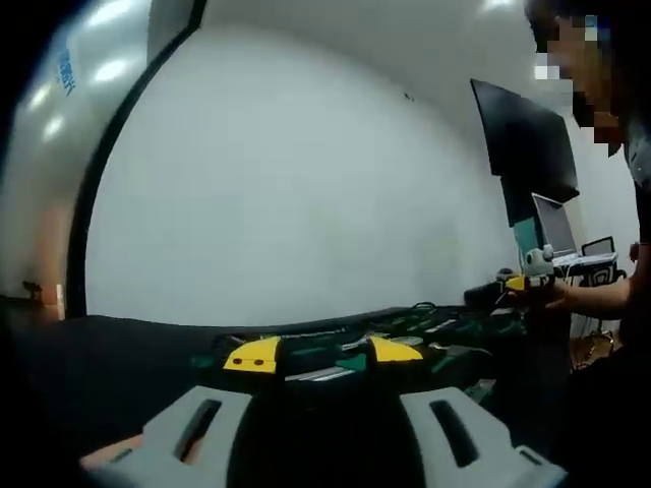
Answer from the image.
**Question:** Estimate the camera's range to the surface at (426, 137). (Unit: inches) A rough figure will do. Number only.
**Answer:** 52

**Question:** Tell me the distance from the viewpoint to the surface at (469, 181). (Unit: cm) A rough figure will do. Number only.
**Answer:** 160

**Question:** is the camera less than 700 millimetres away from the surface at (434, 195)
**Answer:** No.

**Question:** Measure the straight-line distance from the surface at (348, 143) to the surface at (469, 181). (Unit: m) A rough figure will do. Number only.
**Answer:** 1.37

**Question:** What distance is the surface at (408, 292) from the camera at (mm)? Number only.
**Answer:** 939

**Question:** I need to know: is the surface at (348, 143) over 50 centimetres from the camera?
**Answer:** Yes.

